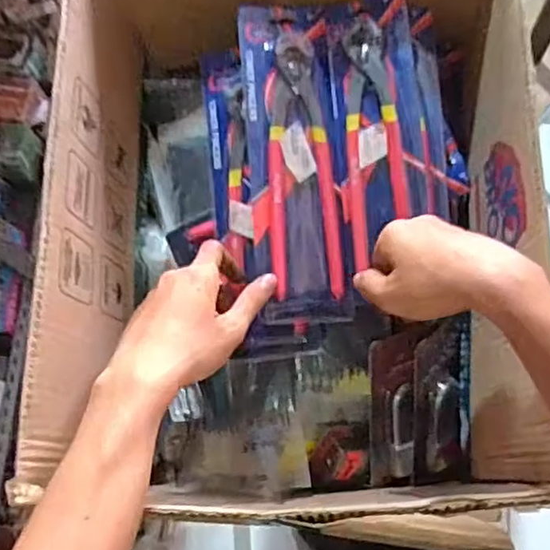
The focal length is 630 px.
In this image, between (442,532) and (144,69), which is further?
(144,69)

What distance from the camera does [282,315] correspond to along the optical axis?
1.655 ft

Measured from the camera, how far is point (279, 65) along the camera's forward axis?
534 millimetres

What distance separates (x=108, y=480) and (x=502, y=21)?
0.441 meters

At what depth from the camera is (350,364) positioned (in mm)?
539

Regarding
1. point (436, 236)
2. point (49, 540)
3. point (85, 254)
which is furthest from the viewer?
point (85, 254)

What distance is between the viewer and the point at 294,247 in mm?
602

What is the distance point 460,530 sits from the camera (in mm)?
349

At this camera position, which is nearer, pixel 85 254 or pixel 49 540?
pixel 49 540

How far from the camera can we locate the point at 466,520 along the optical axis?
0.350m

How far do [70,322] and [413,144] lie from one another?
302mm

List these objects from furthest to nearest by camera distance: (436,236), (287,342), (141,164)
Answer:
(141,164) → (287,342) → (436,236)

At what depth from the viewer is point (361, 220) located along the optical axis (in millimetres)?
519

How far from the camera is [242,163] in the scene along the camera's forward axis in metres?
0.535

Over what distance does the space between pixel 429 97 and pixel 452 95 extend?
108 millimetres

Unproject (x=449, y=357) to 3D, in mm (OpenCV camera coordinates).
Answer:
(160, 75, 556)

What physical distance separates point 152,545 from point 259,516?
1.056 meters

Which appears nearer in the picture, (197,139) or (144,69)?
(197,139)

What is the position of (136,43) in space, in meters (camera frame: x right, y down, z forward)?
(-0.126, -0.214, 0.606)

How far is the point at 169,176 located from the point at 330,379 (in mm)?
232

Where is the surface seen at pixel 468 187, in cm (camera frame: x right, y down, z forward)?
(17.9, -8.1, 56.6)

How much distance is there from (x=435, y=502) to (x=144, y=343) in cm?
20.6

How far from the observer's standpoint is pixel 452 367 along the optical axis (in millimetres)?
552
